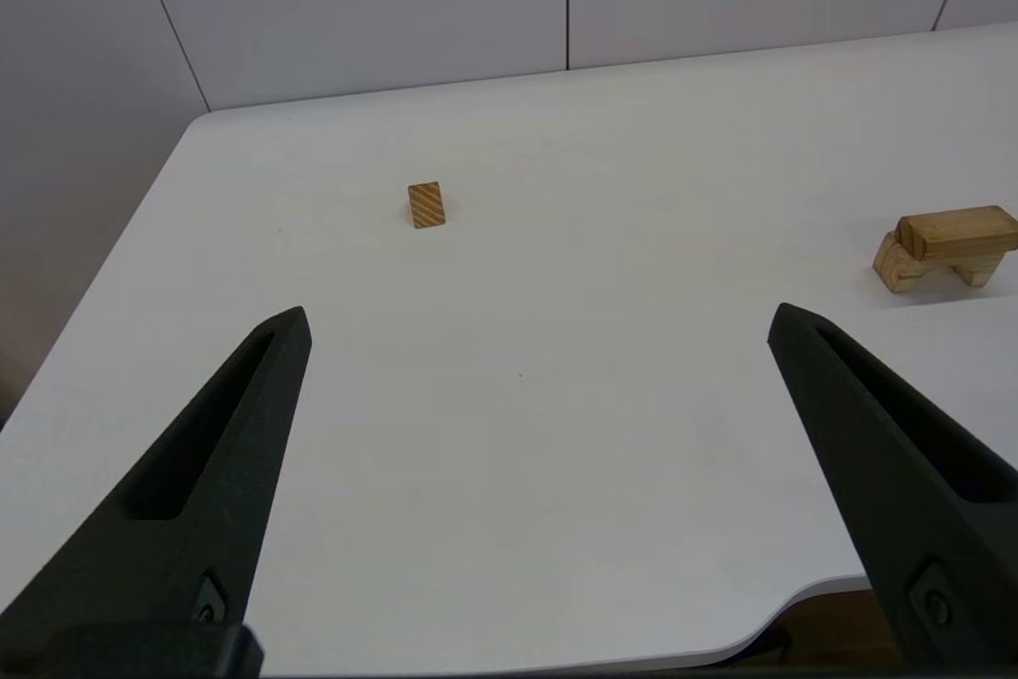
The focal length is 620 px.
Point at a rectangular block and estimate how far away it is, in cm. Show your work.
Position in the image: (974, 231)
Endpoints: (959, 209), (964, 256)
Size in pixels = √((964 - 959)² + (256 - 209)²) = 47 px
Physical size ≈ 3.0 cm
Depth = focal length · physical size / size in pixels = 620 · 3.0 / 47 = 39.6 cm
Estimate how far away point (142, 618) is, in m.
0.061
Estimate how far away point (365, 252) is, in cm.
47.1
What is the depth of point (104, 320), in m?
0.437
